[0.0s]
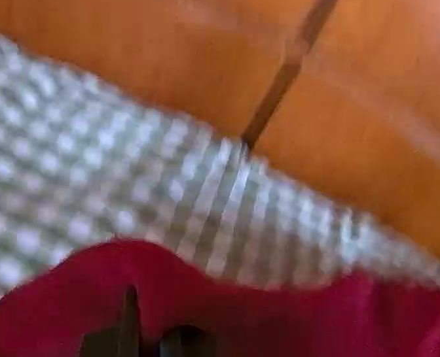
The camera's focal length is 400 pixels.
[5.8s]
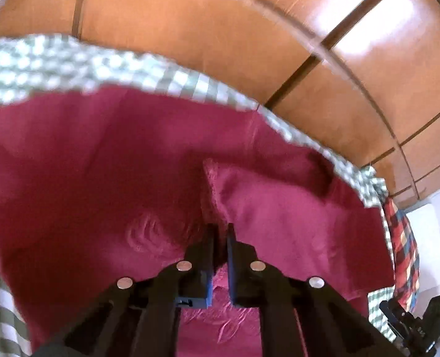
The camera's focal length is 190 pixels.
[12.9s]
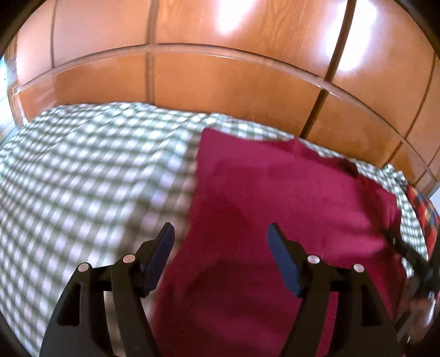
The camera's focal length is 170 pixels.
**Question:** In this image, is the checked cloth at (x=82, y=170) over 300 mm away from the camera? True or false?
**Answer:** false

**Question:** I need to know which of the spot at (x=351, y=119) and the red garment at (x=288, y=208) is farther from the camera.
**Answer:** The spot at (x=351, y=119), I'd say.

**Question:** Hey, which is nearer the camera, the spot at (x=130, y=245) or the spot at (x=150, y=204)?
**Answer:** Pretty sure it's the spot at (x=130, y=245).

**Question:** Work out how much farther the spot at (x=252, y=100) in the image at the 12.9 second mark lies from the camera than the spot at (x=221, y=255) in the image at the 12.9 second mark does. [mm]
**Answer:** Approximately 212 mm.

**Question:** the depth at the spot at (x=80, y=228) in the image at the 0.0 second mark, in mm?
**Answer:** I'd say 334 mm.

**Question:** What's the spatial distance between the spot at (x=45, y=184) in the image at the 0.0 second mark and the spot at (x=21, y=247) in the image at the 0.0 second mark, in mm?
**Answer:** It comes to 73 mm.

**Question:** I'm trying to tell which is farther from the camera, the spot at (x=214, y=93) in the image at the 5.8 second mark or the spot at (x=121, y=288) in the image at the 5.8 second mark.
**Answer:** The spot at (x=214, y=93) in the image at the 5.8 second mark is deeper.

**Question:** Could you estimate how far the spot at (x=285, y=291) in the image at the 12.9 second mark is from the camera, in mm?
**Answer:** Around 123 mm.

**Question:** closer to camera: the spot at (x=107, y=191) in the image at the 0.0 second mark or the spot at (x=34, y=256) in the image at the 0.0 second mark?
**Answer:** The spot at (x=34, y=256) in the image at the 0.0 second mark, it seems.

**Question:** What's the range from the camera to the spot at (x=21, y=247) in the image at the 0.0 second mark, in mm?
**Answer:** Somewhere near 293 mm.

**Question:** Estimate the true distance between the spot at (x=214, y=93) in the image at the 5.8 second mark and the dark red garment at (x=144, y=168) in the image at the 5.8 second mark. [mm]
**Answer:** ~168 mm

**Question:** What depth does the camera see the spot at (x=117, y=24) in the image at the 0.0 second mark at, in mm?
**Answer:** Roughly 466 mm from the viewpoint.

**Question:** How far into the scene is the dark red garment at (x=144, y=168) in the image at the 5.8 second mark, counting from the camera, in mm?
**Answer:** Depth: 132 mm.

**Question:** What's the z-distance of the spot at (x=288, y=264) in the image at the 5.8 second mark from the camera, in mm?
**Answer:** Around 156 mm.

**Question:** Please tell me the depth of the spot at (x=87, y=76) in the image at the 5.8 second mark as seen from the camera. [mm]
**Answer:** Looks like 166 mm.

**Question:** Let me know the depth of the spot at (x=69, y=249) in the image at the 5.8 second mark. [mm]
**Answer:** Looks like 85 mm.

